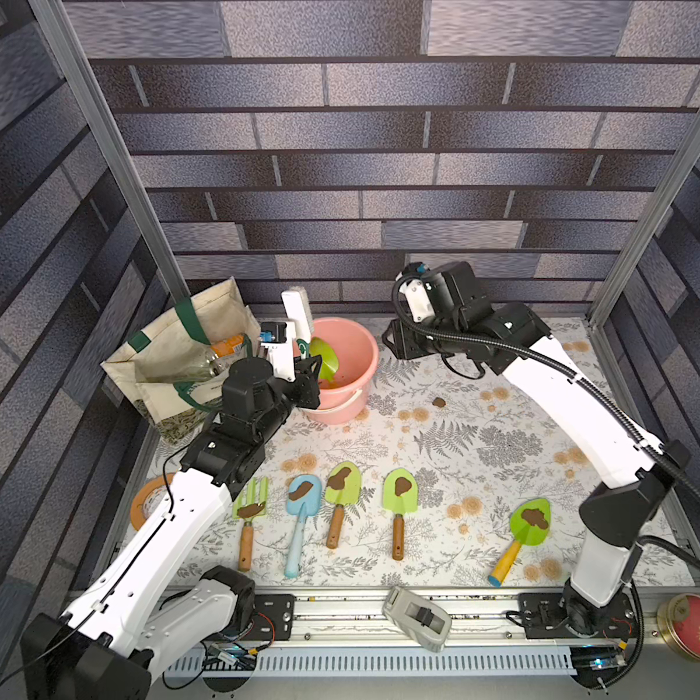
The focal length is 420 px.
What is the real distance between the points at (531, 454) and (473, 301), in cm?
55.3
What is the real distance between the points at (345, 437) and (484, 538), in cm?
36.5
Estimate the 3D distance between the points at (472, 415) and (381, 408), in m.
0.222
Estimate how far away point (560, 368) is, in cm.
48.9
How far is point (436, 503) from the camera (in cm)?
89.0
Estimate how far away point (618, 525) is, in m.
0.482
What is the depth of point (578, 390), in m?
0.481
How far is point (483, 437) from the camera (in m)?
0.989
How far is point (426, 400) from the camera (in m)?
1.054
